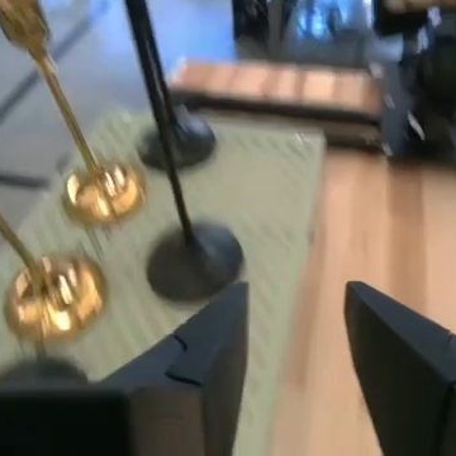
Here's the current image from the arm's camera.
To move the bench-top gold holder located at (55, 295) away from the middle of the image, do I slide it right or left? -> Left.
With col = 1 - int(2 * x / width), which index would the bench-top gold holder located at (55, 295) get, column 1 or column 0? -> Column 1.
